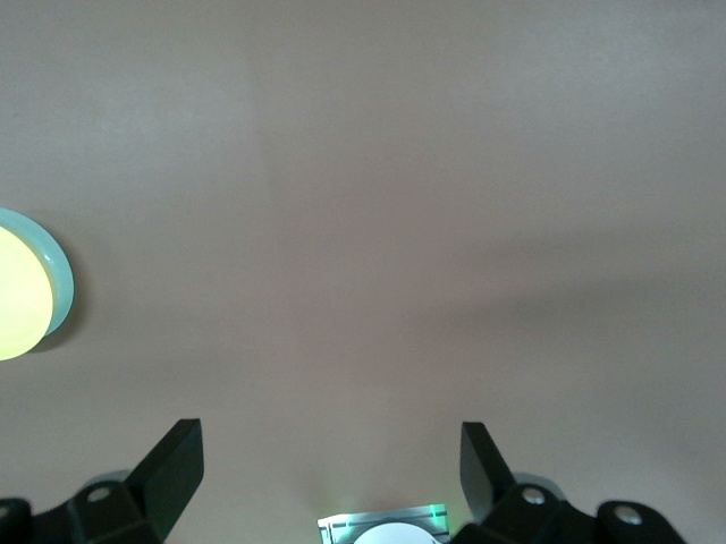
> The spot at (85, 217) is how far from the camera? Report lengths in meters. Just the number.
0.543
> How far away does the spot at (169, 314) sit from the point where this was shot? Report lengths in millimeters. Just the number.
576
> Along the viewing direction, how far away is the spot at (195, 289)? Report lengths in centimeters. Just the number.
56.7
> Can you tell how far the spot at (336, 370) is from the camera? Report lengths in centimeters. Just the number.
60.0
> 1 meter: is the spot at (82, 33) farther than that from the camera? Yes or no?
No
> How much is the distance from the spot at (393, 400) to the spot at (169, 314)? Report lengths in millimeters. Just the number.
323
